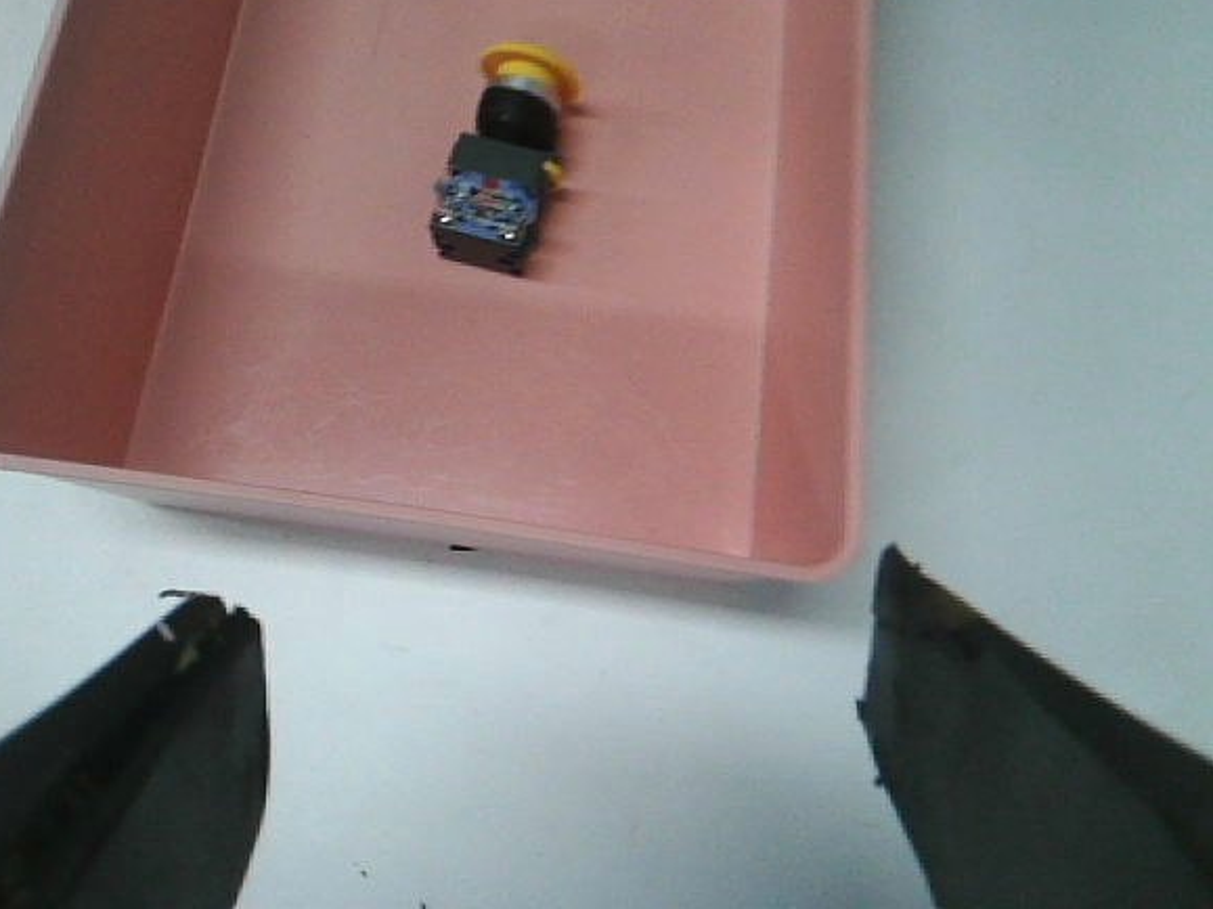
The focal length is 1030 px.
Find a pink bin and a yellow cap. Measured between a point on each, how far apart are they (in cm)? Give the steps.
Pink bin: pixel (212, 317), depth ≈ 37.8 cm
Yellow cap: pixel (537, 61), depth ≈ 37.5 cm
Difference across the image ≈ 15.1 cm
Depth difference = 37.8 − 37.5 = 0.3 cm
Distance = √(difference across the image² + depth difference²) = √(15.1² + 0.3²) = 15.1 cm
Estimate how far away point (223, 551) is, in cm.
35.6
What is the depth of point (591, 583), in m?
0.352
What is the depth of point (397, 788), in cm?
33.4
